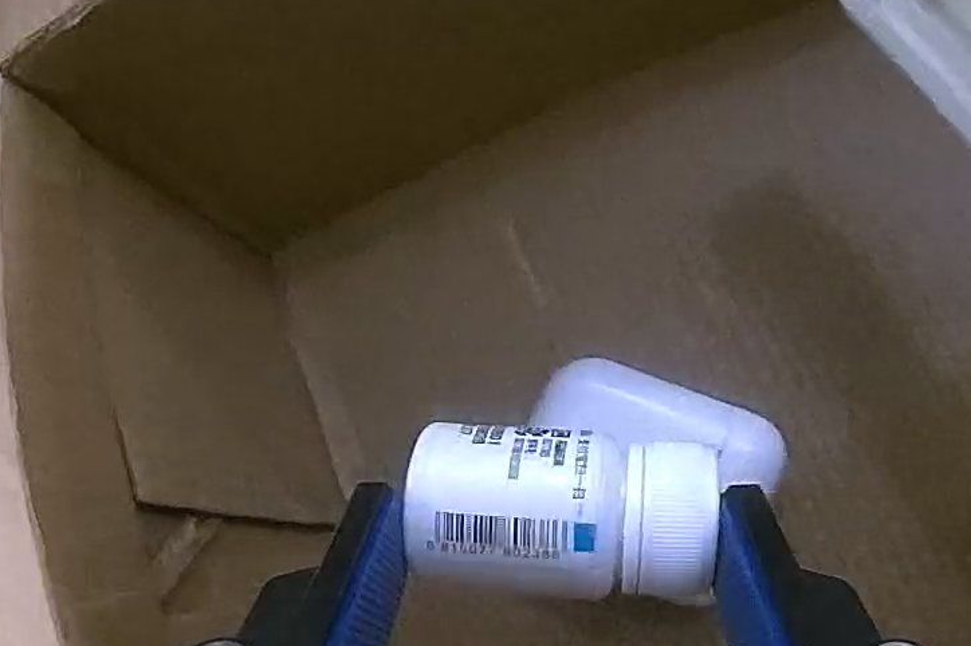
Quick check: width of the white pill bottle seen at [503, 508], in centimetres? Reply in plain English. Maybe 2.5 centimeters.
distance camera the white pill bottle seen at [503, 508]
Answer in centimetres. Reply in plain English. 11.1 centimeters, roughly.
